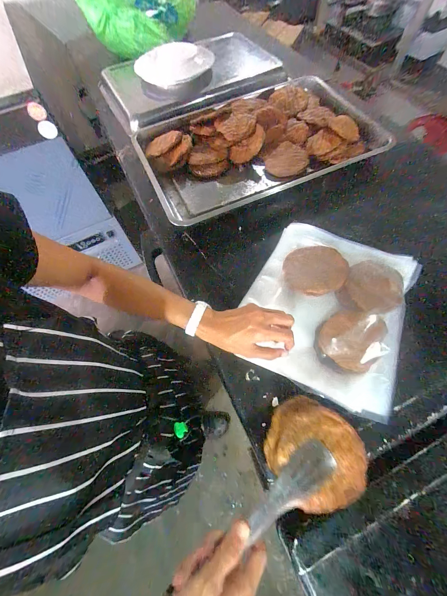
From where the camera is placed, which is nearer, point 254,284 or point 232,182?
point 254,284

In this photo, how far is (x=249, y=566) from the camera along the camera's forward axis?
0.809ft

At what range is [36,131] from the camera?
760mm

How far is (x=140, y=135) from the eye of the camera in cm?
68.0

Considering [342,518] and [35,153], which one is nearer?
[342,518]

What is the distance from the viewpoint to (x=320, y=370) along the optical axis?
0.393m

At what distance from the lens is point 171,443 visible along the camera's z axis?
0.375 m

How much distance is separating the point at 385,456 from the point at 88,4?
1.531 metres

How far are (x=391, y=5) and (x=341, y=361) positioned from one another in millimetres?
1948

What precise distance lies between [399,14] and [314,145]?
1.485 meters

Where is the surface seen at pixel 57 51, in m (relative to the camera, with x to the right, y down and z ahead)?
(-0.763, -1.138, 1.099)

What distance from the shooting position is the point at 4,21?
84.7 cm

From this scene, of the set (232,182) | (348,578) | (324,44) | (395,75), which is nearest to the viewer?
(348,578)

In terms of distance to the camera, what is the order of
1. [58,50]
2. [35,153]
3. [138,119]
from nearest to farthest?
1. [138,119]
2. [35,153]
3. [58,50]

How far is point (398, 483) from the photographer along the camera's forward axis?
348 millimetres

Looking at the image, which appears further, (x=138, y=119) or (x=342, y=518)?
(x=138, y=119)

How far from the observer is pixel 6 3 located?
101.0cm

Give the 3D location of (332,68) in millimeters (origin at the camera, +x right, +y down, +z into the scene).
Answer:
(802, -1698, 1762)

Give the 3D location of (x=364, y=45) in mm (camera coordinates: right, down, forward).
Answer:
(869, -1555, 1469)

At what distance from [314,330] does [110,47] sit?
51.36 inches

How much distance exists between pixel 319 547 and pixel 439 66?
2.158 m

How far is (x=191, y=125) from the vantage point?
64.3cm

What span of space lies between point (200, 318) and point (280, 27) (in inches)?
100.45
